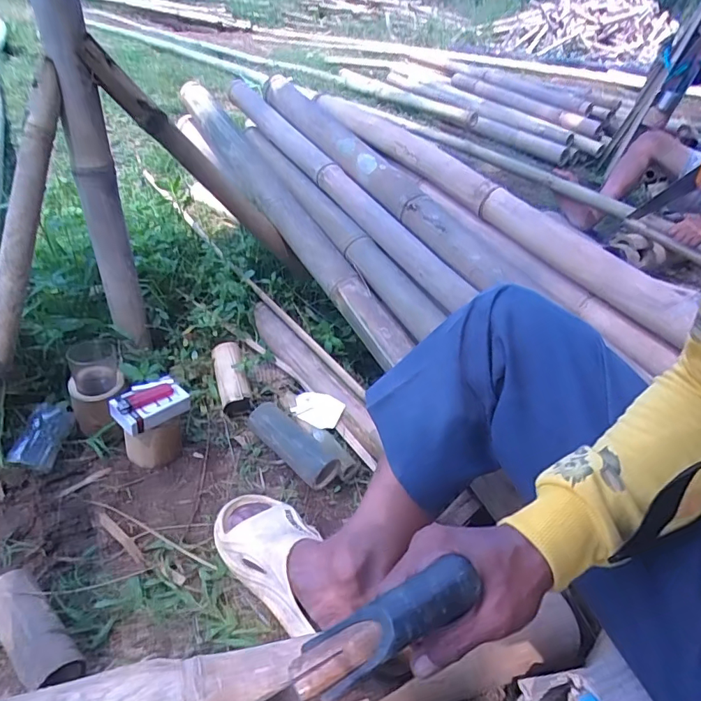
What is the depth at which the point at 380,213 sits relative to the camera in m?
0.86

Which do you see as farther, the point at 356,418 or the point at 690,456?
the point at 356,418

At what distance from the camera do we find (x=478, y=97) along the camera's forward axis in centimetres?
207.0

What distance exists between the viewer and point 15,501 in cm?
67.1

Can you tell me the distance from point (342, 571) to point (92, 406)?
46.2 cm

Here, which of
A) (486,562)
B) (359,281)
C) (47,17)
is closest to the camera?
(486,562)

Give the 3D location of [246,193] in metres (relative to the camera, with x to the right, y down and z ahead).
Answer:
(-0.206, -0.310, 0.936)

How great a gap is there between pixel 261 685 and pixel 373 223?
704mm

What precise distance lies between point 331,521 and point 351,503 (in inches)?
1.87

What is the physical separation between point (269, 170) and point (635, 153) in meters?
1.30

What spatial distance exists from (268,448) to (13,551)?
0.36m

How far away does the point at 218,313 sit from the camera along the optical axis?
36.65 inches

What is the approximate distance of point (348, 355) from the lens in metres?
0.95

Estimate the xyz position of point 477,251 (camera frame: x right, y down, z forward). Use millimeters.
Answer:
(209, -163, 776)

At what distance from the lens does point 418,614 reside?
11.06 inches

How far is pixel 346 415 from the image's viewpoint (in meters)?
0.82

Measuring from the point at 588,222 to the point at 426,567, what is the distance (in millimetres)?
1597

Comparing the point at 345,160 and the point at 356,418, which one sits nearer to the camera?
the point at 356,418

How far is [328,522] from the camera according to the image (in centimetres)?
71.3

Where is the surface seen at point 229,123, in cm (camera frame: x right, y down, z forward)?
(-26.8, -50.2, 104.6)

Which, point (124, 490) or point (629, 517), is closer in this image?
point (629, 517)

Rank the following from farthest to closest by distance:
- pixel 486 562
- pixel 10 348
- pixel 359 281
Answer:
pixel 359 281 > pixel 10 348 > pixel 486 562

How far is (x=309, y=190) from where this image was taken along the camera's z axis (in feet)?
3.06
